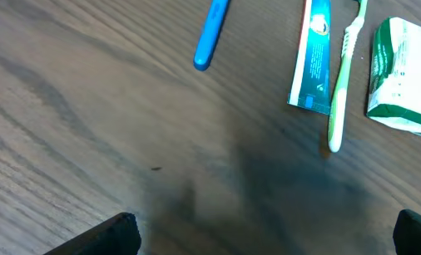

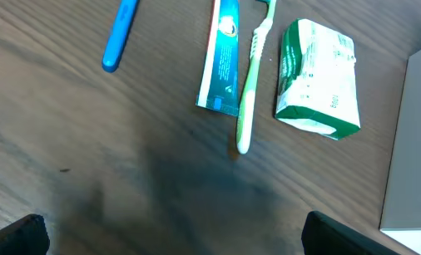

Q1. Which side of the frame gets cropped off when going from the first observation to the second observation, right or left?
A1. left

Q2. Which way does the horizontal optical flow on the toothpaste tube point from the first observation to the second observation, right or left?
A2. left

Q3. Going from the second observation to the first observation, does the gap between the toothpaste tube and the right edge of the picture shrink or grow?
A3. shrink

